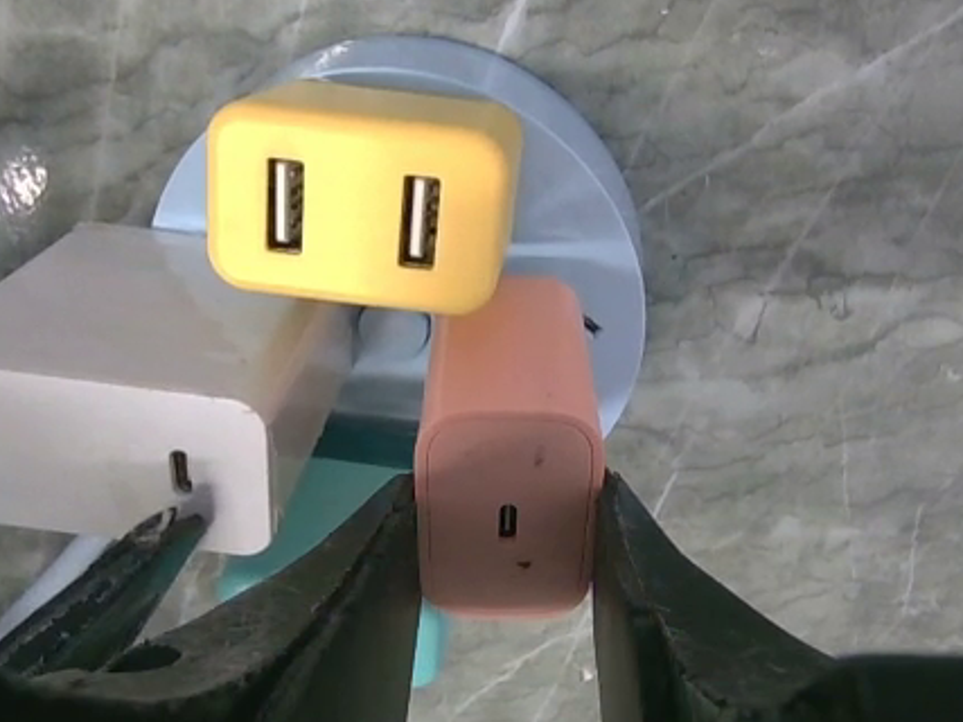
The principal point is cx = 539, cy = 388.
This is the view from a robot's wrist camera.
Camera-frame coordinates of the salmon-pink charger plug (x right, y up, z backward), in cm? -> (-0.4, -0.9, -12.6)
